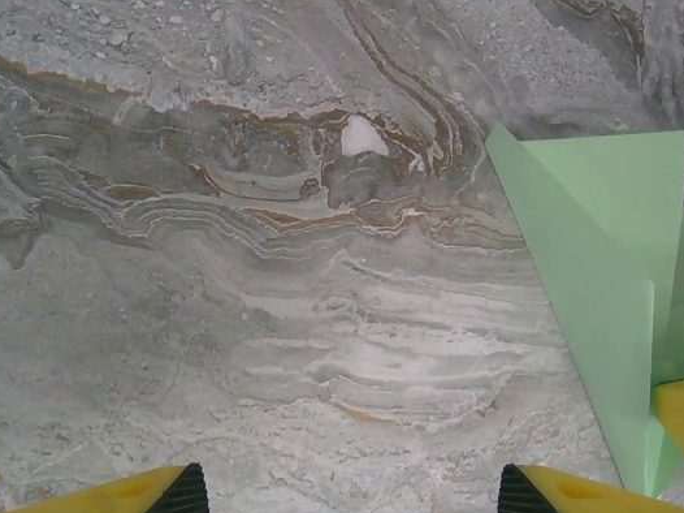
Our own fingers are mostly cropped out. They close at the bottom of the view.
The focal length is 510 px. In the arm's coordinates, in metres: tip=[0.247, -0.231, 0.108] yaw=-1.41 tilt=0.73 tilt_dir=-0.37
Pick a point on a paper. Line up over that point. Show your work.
Paper: at (623, 340)
Spot straight below the gripper: (241, 443)
Offset right in the image ≈ 0.159 m
Offset up in the image ≈ 0.038 m
Image right, in the arm's axes = (cos(yaw), sin(yaw)) = (cos(-1.41), sin(-1.41)) = (0.160, -0.987)
Image up, in the arm's axes = (-sin(yaw), cos(yaw)) = (0.987, 0.160)
Move = offset right × image right + offset up × image up = 0.159 × (0.160, -0.987) + 0.038 × (0.987, 0.160) = (0.063, -0.151) m
Goal = tip + move = (0.247, -0.231) + (0.063, -0.151) = (0.310, -0.382) m
Distance to move = √(0.063² + (-0.151)²) = 0.164 m
Lined up before moving (within 0.02 m)? 0.164 ≥ 0.02, so no
